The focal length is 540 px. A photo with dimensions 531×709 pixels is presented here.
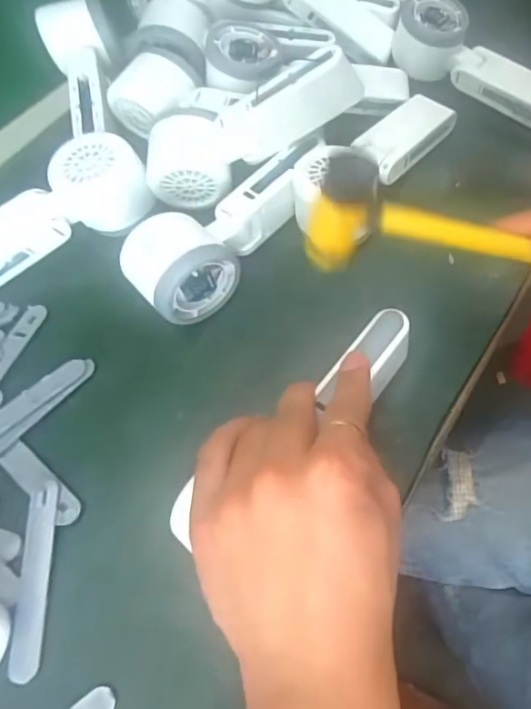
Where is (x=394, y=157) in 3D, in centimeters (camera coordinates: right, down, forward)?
(10.0, -14.9, 37.3)

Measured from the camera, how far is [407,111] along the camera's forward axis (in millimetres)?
400

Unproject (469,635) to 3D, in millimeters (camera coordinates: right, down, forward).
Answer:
(171, 221, 430)

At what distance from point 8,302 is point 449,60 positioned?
0.389 m

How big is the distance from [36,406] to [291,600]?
0.715 feet

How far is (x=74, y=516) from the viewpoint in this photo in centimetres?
35.1

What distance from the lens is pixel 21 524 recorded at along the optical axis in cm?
36.1

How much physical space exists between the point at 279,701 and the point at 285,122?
326 millimetres

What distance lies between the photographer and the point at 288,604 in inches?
9.00

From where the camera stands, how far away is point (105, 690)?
31.5cm

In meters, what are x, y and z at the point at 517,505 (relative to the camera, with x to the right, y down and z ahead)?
(0.194, 0.111, 0.382)

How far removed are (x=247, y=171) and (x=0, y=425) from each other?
22.6 centimetres

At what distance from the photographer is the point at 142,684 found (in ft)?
1.025

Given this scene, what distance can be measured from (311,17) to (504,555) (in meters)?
0.462

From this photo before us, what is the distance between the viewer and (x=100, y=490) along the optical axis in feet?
1.175

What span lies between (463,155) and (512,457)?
0.809 ft

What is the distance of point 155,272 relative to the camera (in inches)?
14.56

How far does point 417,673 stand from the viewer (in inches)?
31.27
